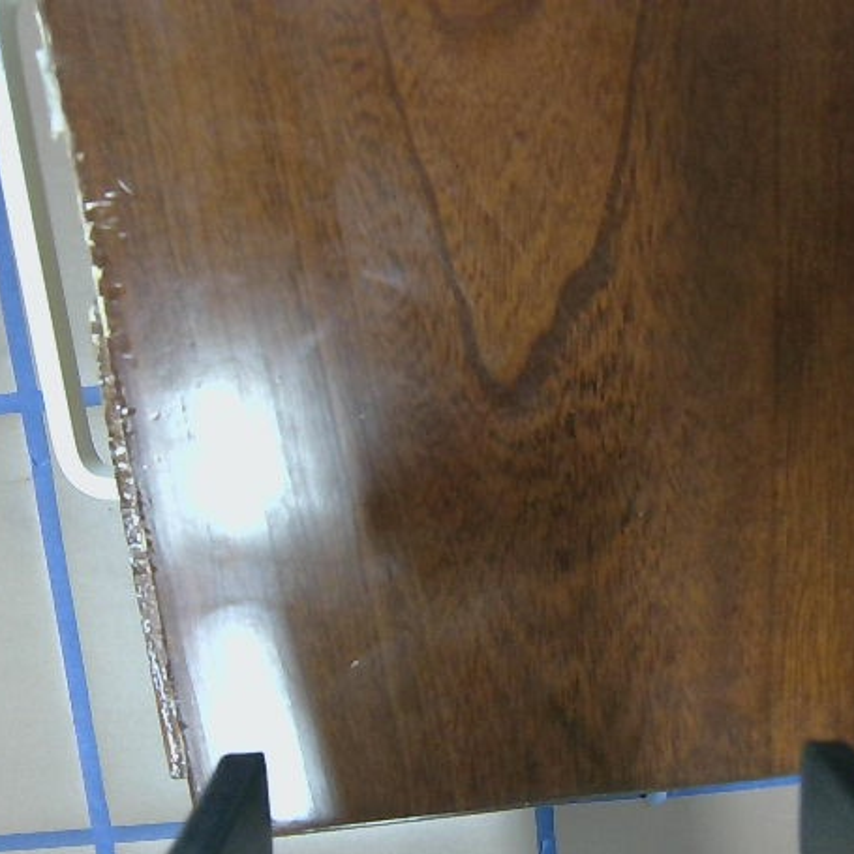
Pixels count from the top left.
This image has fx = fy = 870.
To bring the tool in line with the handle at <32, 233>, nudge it left.
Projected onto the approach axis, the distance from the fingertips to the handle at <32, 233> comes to 15.4 centimeters.
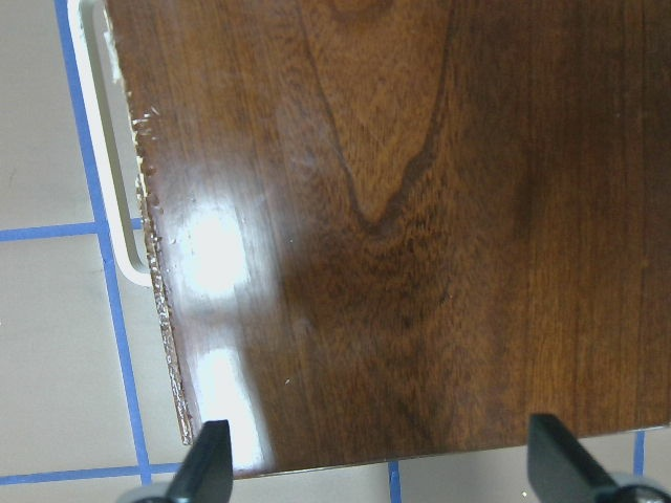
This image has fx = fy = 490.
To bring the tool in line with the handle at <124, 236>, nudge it left.
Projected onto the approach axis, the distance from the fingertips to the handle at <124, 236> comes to 13.3 centimeters.
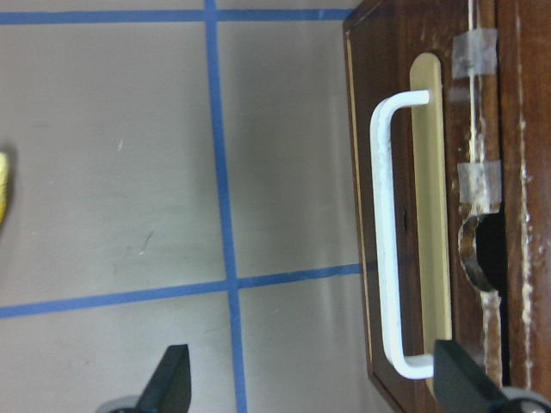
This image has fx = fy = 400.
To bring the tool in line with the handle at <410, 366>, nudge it right.
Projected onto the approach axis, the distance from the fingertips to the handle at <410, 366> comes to 7.0 centimeters.
